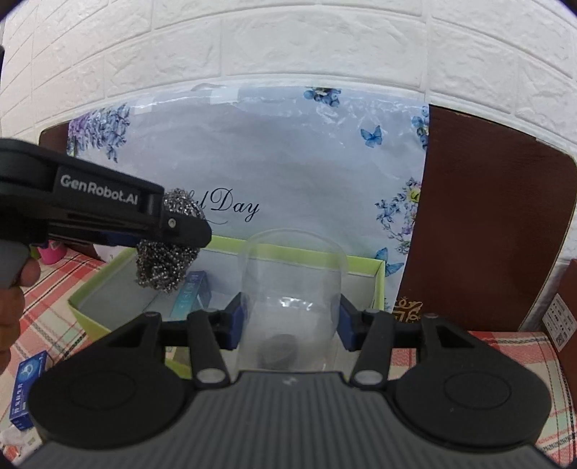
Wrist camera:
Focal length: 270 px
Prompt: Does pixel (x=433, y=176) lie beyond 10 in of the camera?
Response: No.

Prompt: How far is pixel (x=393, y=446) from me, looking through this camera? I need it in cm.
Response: 3.5 cm.

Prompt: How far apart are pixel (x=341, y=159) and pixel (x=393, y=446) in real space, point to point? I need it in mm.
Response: 217 mm.

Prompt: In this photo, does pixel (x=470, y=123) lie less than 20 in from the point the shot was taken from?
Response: Yes.

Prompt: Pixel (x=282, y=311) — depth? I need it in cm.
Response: 12.9 cm.

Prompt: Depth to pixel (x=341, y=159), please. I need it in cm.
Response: 22.4 cm.

